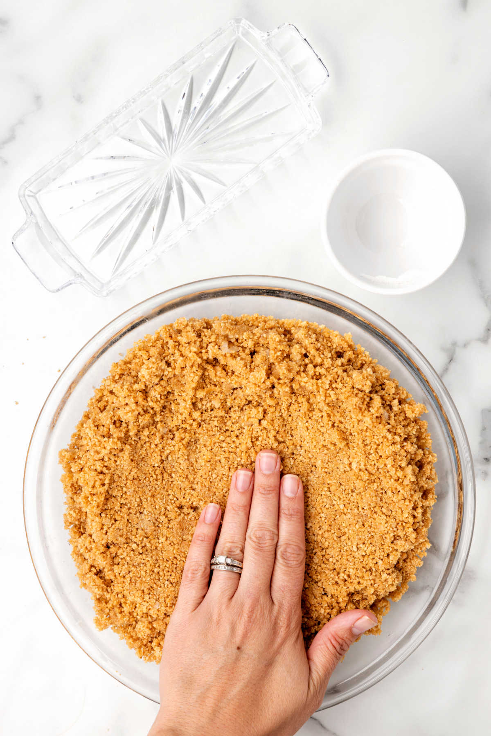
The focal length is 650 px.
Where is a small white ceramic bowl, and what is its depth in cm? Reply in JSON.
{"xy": [394, 222], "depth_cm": 37.5}
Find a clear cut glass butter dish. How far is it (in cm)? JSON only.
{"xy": [169, 157], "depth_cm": 39.7}
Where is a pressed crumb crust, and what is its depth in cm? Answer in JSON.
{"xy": [221, 432], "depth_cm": 34.6}
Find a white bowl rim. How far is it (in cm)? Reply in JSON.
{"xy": [329, 202], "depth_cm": 36.1}
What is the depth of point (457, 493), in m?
0.363
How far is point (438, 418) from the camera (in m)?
0.366
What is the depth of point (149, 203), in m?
0.397
